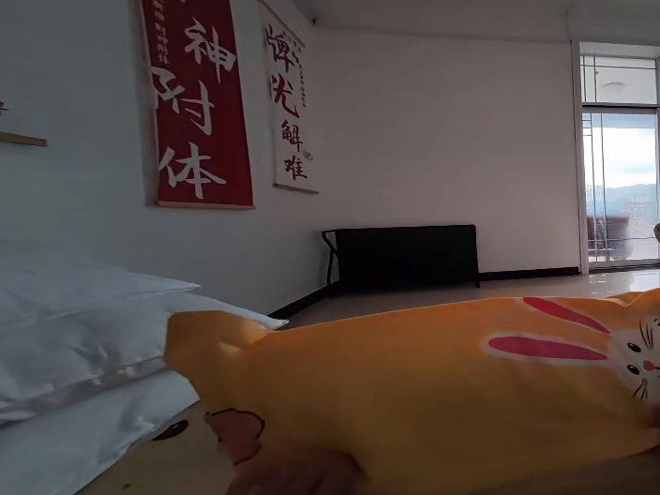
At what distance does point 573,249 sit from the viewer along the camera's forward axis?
7.092ft

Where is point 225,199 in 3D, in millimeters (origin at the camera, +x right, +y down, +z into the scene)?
(-456, -324, 2029)

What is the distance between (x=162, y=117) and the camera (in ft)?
5.540

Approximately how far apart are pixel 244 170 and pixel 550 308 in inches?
79.34

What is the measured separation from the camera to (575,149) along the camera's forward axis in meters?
1.973

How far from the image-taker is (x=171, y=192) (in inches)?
70.66

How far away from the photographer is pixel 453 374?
303 millimetres

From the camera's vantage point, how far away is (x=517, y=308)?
1.033 ft

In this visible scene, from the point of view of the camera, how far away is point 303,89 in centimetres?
251.6

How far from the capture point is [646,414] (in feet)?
0.729

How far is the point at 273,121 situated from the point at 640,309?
2420 mm

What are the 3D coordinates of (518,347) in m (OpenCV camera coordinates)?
(0.178, 0.149, 0.293)

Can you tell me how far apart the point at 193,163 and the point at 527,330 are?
1.828 m

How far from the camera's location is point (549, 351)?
0.913ft

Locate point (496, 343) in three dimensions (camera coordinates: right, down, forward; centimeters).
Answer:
(15.7, 14.2, 30.3)
